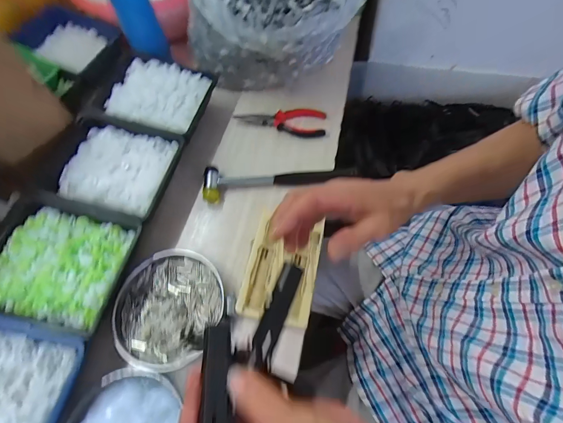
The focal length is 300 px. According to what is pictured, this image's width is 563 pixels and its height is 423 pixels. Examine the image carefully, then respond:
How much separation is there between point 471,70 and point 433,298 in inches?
22.43

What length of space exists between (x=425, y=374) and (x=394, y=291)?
0.376ft

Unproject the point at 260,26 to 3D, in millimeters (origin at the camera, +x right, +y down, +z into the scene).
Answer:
(-30, -266, 422)

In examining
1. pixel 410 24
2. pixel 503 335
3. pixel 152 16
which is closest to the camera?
pixel 503 335

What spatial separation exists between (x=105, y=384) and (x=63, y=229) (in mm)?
198

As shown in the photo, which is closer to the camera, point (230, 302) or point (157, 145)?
point (230, 302)

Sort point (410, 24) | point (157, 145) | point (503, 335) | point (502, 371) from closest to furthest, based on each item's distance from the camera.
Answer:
point (502, 371)
point (503, 335)
point (157, 145)
point (410, 24)

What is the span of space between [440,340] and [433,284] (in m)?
0.076

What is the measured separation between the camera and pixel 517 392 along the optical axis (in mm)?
238

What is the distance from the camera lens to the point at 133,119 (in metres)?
0.452

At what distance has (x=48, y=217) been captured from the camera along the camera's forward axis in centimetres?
37.9

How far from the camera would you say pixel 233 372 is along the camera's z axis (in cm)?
21.9

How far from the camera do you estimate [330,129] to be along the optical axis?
0.510 metres

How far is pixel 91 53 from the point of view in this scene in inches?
23.95

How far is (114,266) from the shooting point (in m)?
0.368

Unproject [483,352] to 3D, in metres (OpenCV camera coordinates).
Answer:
(0.189, 0.132, 0.282)

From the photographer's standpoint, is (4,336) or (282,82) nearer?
(4,336)

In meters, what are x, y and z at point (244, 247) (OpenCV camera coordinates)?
(-0.055, 0.053, 0.441)

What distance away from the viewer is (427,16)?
0.582 meters

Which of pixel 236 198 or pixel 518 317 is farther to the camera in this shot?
pixel 236 198

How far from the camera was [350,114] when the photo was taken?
730 mm

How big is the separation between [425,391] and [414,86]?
25.14 inches

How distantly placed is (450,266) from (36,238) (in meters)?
0.524
